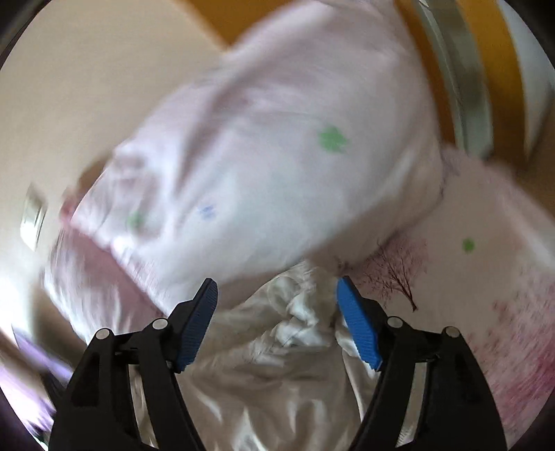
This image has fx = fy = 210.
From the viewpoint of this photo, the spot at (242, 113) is 18.4 cm away.
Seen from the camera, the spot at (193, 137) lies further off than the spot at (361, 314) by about 10.9 cm.
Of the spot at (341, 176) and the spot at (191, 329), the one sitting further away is the spot at (341, 176).
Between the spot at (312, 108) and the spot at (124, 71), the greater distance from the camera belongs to the spot at (124, 71).
